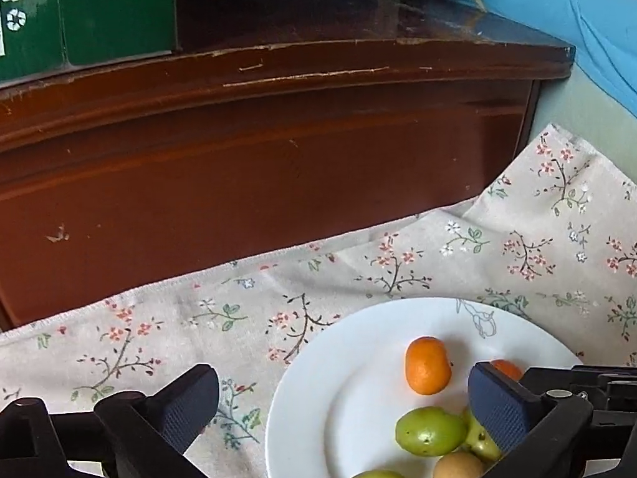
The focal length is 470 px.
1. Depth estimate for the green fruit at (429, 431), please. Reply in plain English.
The depth is 0.221 metres.
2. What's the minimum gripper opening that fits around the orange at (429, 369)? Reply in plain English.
Best guess: 0.025 metres.
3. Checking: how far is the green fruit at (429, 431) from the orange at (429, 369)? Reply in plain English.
Estimated: 0.042 metres.
